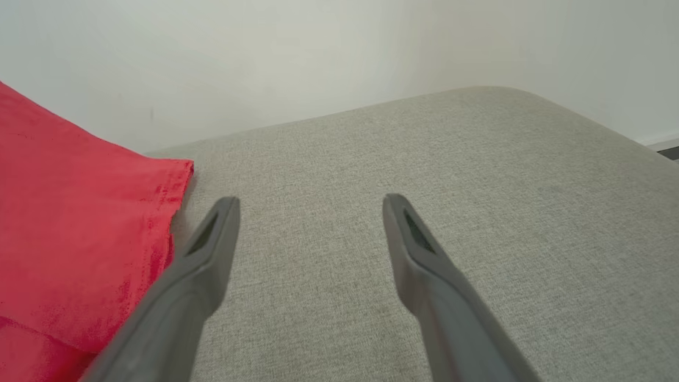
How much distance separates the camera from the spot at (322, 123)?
Maybe 0.407 m.
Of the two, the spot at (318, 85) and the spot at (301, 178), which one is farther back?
the spot at (318, 85)
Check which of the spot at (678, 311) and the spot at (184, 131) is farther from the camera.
Looks like the spot at (184, 131).
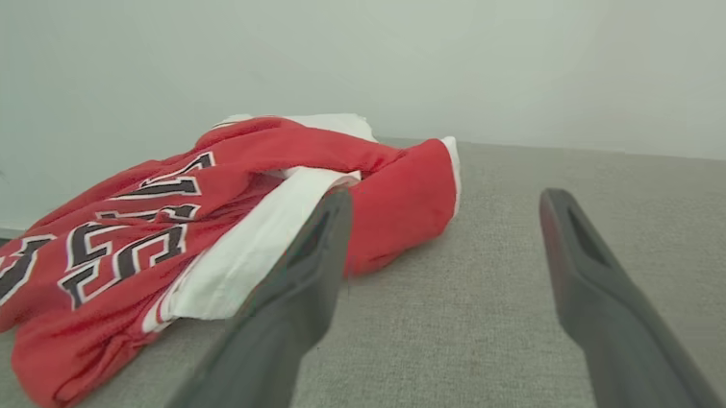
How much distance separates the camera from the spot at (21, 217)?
Maybe 0.899 m.
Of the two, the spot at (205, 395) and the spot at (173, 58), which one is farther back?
the spot at (173, 58)
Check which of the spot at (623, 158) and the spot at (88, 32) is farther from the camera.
Looks like the spot at (88, 32).
